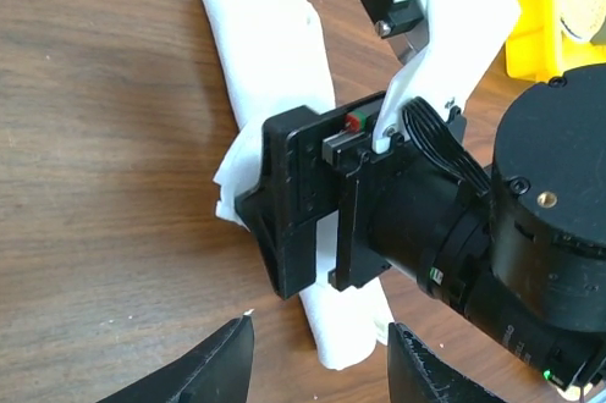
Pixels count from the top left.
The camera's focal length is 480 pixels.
**What's the approach distance from the fingertips to the cloth at (268, 32) in centimetres? Leave out the unit.**
20.0

**Is the cloth at (268, 32) on the gripper's right or left side?**
left

